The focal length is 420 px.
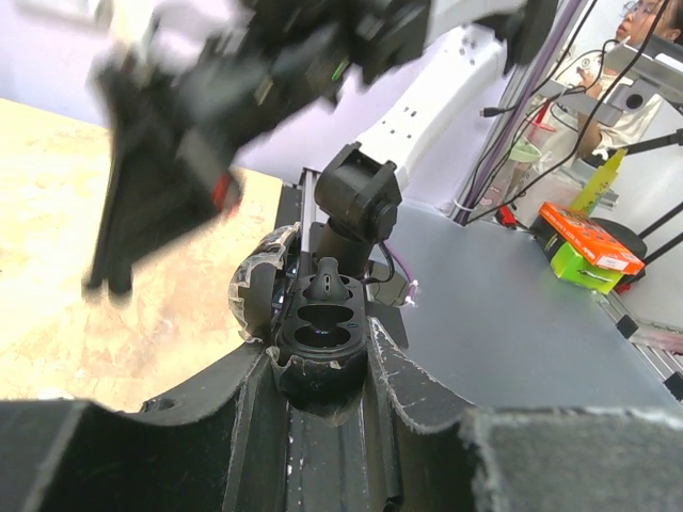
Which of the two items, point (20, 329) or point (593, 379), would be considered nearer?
point (20, 329)

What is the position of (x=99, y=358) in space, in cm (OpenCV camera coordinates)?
(-19.5, 7.8, 32.4)

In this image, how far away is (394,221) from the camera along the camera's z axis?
445 mm

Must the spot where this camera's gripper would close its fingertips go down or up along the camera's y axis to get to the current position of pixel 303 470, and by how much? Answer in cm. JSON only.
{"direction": "down", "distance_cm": 13.1}

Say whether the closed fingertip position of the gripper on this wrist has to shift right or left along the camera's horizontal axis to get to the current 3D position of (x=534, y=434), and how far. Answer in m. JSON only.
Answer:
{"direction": "right", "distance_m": 0.023}

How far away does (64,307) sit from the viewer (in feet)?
1.152

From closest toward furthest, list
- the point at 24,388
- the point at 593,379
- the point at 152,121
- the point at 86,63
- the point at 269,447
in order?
the point at 269,447
the point at 152,121
the point at 24,388
the point at 593,379
the point at 86,63

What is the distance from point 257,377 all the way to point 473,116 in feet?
2.330

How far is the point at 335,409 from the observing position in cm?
10.4

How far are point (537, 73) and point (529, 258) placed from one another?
12.32 inches

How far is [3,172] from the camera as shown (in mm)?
469

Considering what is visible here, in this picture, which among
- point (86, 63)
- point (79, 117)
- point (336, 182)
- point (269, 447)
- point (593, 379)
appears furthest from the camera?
point (79, 117)

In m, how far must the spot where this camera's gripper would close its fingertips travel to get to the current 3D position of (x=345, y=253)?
0.322

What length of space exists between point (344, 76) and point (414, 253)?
1.231 ft

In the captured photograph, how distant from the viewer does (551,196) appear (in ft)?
2.758

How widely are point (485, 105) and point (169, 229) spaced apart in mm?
608

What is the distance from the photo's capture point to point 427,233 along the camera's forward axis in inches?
27.45

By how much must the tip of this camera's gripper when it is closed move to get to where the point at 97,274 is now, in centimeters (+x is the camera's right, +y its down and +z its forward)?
(-13.7, -1.6, 9.0)

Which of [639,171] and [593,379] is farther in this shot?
[639,171]

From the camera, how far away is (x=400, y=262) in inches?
23.13

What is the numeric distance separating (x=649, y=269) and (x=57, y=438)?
2748 mm

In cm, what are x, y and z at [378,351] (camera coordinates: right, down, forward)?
(0.8, 2.4, 10.7)

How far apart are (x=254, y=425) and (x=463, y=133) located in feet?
2.365

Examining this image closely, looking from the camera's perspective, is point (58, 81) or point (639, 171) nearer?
point (58, 81)

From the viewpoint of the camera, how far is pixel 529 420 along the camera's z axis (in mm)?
33

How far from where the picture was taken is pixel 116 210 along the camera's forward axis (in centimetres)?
23.1

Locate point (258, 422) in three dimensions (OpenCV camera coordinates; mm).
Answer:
(-18, 33, 84)
